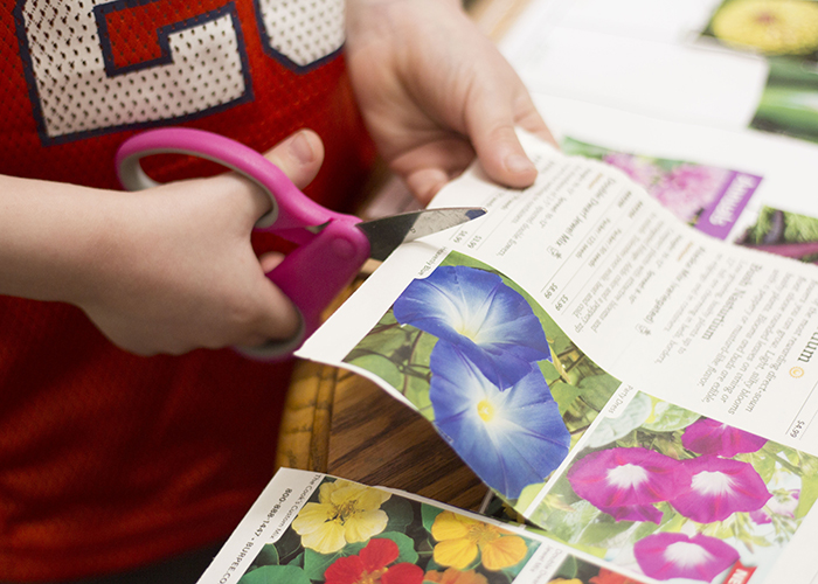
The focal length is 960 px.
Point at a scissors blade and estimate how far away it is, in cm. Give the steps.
Pixel: (413, 227)
Edges: (368, 238), (485, 209)
Apparent size = sqrt((485 - 368)^2 + (238 - 209)^2) = 121 px
Physical size ≈ 5.3 cm
Depth = focal length * physical size / apparent size = 960 * 5.3 / 121 = 42.0 cm
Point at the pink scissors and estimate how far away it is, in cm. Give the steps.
Pixel: (291, 222)
Edges: (123, 145), (382, 257)
Apparent size = sqrt((382 - 123)^2 + (257 - 145)^2) = 282 px
Physical size ≈ 13.1 cm
Depth = focal length * physical size / apparent size = 960 * 13.1 / 282 = 44.6 cm
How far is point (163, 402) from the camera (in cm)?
56.9
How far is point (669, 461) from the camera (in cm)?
38.8
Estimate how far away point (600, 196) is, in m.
0.470
